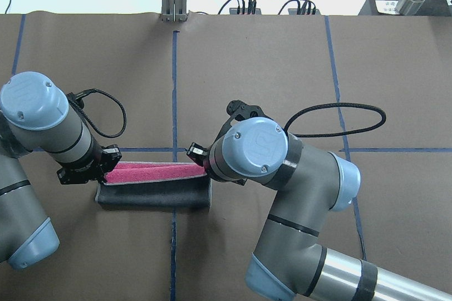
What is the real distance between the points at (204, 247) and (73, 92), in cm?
49.3
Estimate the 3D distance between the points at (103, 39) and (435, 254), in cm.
92.9
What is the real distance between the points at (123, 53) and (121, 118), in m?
0.189
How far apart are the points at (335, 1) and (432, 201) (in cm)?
70.7
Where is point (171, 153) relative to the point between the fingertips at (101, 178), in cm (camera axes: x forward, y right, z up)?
7.8, 14.4, 6.2
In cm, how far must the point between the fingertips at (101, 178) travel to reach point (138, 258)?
18.4
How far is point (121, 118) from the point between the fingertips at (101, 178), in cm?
18.7
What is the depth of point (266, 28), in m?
1.023
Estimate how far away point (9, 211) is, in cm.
52.4
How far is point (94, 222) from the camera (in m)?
0.833
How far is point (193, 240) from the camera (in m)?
0.823
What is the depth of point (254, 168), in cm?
49.2
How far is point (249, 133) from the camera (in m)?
0.488
